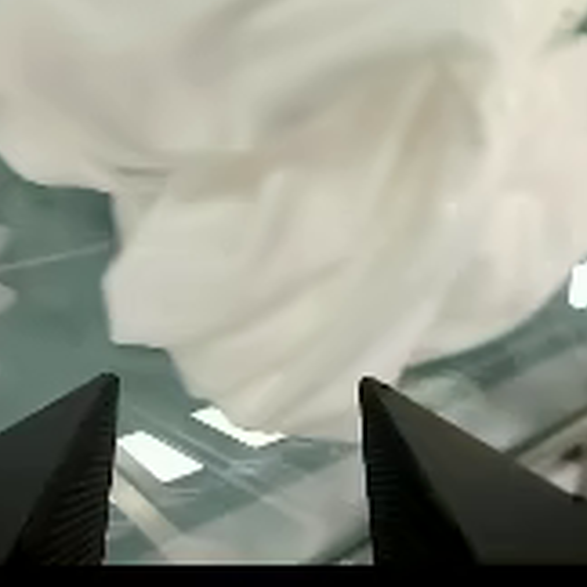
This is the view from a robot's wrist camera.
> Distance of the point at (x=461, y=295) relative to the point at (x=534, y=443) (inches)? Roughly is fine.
approx. 6 inches
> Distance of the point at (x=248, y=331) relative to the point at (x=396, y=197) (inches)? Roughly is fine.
approx. 4 inches
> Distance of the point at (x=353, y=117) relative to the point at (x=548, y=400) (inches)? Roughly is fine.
approx. 10 inches
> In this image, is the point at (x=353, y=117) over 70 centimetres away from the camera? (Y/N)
N
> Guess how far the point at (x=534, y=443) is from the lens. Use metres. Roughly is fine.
approx. 0.52 metres
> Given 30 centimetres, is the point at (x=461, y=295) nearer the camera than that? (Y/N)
N
